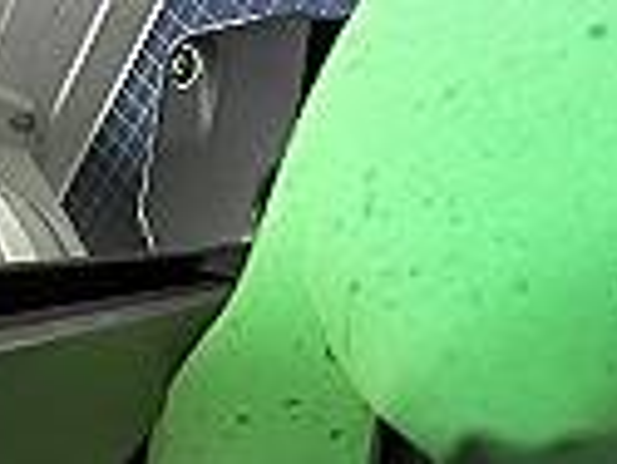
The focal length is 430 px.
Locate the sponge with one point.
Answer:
(530,224)

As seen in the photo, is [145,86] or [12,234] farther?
[145,86]

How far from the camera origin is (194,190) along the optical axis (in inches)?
22.24

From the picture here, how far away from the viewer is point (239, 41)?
1.809 ft

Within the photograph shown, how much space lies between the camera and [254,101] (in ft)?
1.743

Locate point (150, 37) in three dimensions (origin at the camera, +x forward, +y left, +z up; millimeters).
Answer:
(1022, 362, 450)

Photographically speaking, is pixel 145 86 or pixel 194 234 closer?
pixel 194 234

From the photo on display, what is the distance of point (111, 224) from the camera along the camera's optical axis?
109.8 cm

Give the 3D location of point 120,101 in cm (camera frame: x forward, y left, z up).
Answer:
(107.0, 44.9, 31.5)

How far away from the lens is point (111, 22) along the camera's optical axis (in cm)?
99.1

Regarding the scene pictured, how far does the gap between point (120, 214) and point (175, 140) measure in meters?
0.567

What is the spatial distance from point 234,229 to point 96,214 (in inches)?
29.51

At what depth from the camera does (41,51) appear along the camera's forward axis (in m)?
0.934

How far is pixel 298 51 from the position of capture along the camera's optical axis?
50.7 cm

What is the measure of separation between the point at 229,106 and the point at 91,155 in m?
0.732

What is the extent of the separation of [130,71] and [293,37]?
2.257ft

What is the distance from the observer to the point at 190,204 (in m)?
0.566
